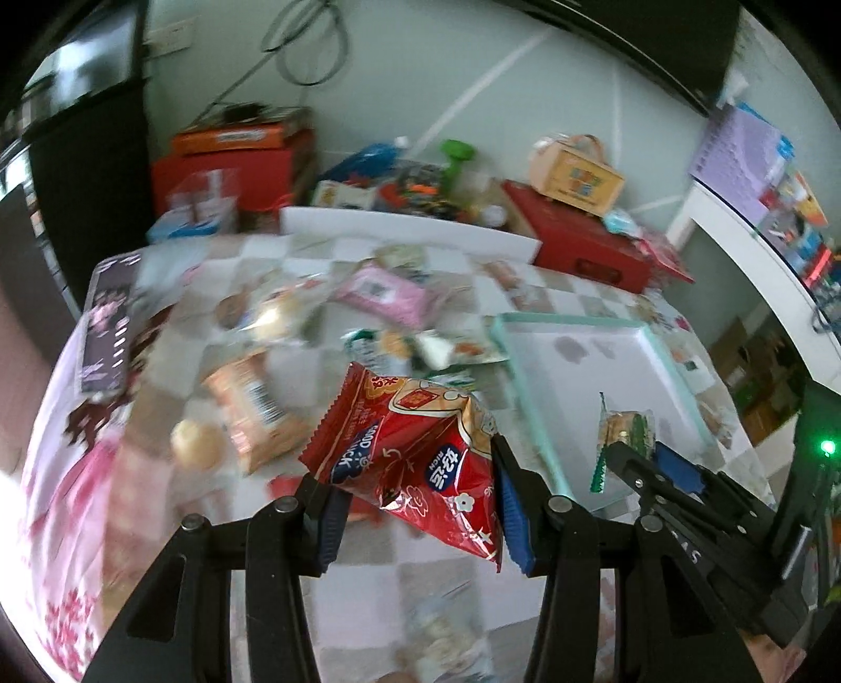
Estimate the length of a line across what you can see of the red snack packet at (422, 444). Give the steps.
True span ≈ 4.5 cm
Edges: (397, 518), (443, 386)
Apparent span = √((443 - 397)² + (518 - 386)²) = 140 px
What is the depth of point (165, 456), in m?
0.199
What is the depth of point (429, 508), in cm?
9.0
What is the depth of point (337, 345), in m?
0.317
